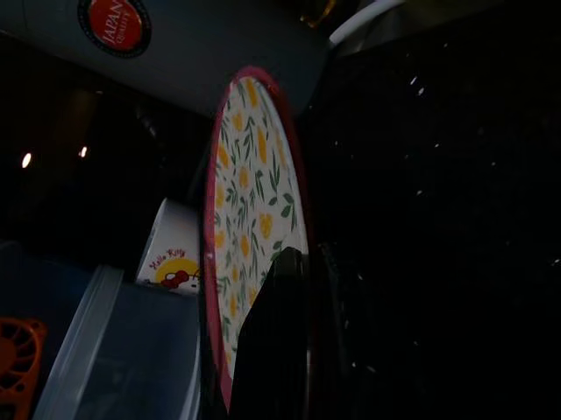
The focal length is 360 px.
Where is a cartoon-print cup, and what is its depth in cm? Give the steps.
Location: (168, 267)
Edges: (166, 289), (186, 208)
Apparent span = √((186 − 166)² + (289 − 208)²) = 83 px
Real span ≈ 7.8 cm
Distance from the camera = focal length × real span ÷ apparent span = 360 × 7.8 ÷ 83 = 33.8 cm
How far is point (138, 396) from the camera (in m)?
0.285
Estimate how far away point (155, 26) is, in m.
0.276
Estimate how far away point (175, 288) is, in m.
0.330
